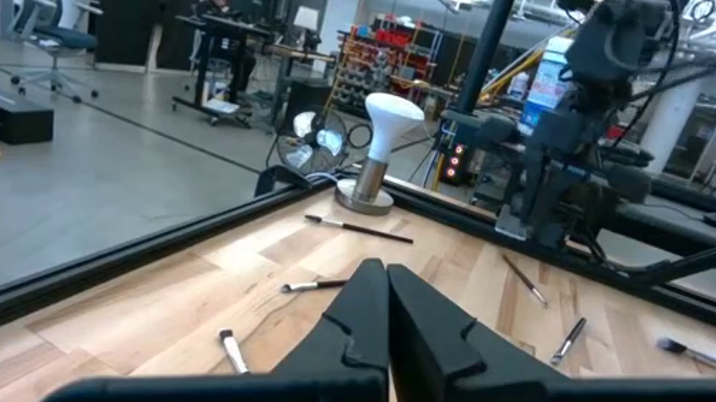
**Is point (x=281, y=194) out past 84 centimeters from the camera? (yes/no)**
no

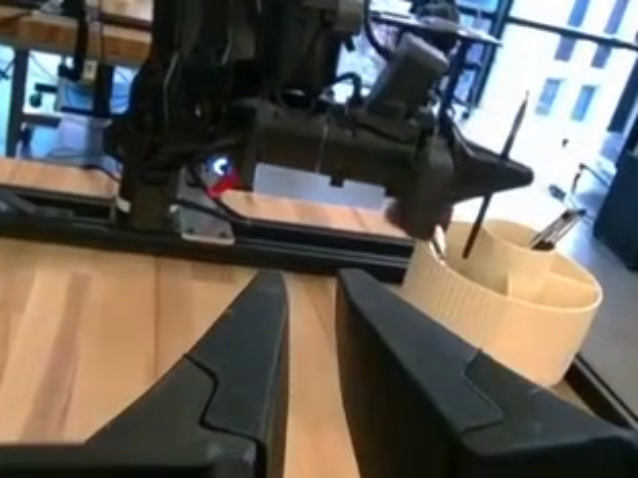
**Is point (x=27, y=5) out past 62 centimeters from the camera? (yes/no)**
yes

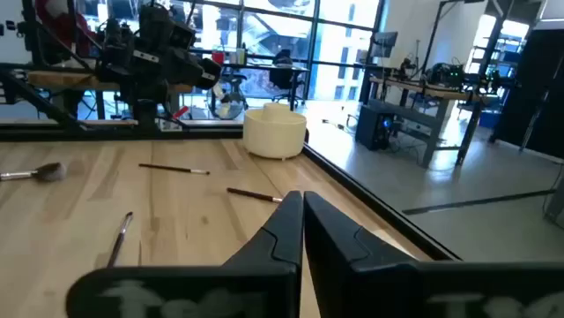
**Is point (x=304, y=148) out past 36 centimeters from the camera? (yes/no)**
yes

